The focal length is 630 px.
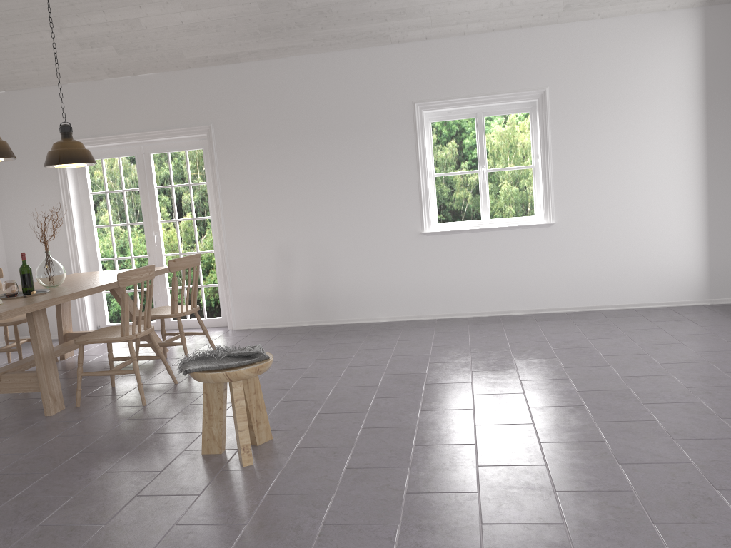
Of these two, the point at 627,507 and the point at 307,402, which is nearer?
the point at 627,507

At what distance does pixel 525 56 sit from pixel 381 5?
4.55ft

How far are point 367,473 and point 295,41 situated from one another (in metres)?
4.38

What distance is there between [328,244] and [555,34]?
2850 mm

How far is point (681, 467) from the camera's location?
2680mm

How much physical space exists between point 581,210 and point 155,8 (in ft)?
14.0

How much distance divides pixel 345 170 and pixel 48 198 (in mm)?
3182

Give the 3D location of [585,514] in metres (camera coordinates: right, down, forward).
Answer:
(0.82, 0.90, 2.36)

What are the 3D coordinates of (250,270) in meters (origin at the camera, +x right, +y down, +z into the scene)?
(-1.16, -0.04, 6.43)

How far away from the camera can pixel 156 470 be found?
122 inches

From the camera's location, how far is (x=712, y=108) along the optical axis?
18.4 ft

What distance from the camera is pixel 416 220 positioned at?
612 cm

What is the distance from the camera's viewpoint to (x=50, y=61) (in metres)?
6.18

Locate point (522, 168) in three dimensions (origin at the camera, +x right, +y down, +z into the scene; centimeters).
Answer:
(151, -101, 610)

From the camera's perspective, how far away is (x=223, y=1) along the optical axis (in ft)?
18.2

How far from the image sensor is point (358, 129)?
20.0ft

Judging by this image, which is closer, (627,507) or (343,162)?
(627,507)

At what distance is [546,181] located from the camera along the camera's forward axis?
5.92 meters

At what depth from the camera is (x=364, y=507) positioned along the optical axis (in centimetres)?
256

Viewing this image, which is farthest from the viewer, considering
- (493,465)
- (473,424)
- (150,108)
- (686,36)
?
(150,108)

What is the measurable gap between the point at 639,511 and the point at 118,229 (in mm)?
5937

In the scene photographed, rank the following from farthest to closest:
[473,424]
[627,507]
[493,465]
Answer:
[473,424] → [493,465] → [627,507]
